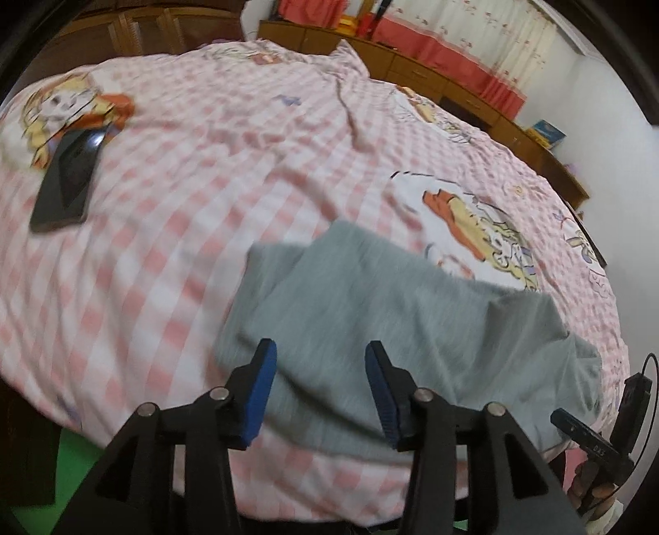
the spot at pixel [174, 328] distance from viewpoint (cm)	15
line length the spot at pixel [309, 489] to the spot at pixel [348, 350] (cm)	11
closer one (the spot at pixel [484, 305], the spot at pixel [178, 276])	spot at pixel [178, 276]
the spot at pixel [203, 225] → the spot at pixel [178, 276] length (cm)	5
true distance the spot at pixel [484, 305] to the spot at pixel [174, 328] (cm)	27
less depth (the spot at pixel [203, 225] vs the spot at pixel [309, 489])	spot at pixel [309, 489]
